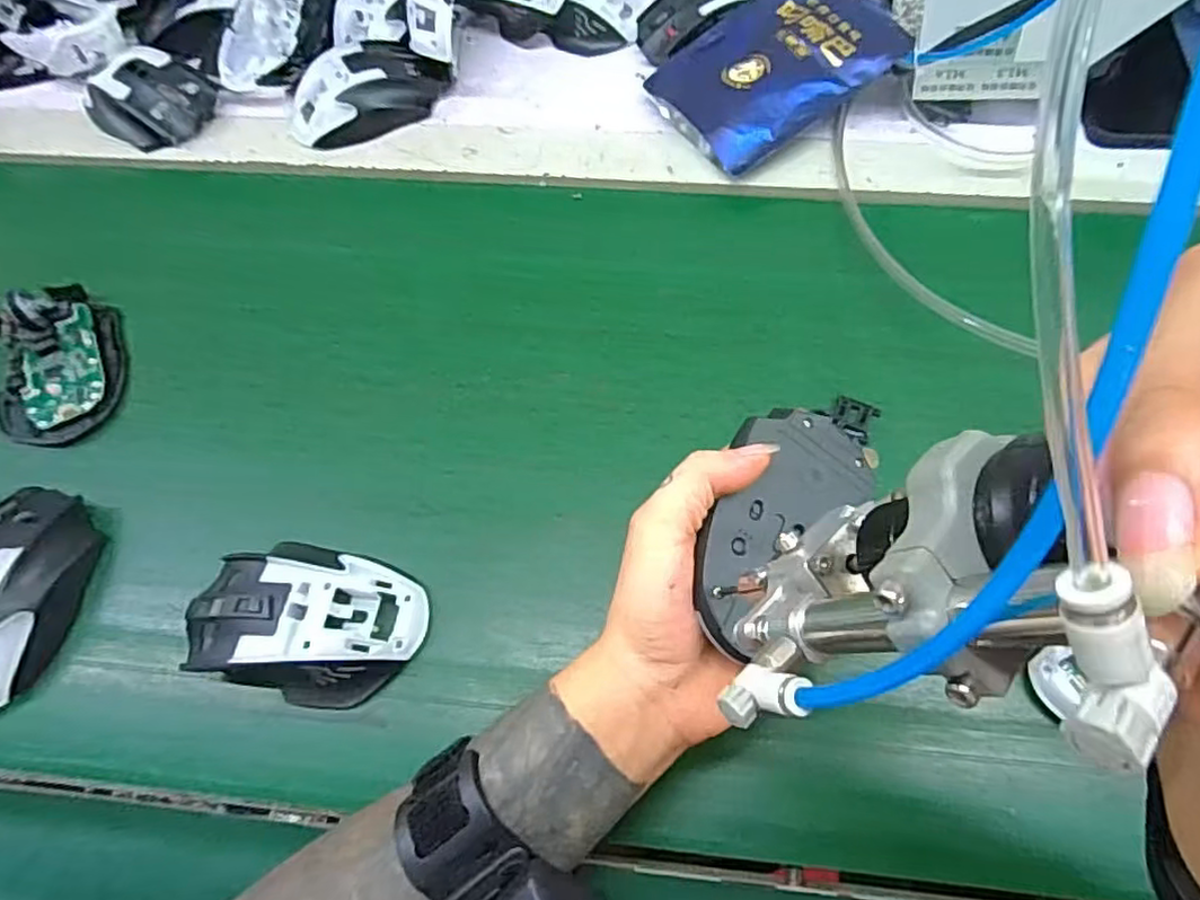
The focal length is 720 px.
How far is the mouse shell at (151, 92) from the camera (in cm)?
54.1
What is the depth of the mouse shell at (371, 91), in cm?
53.1
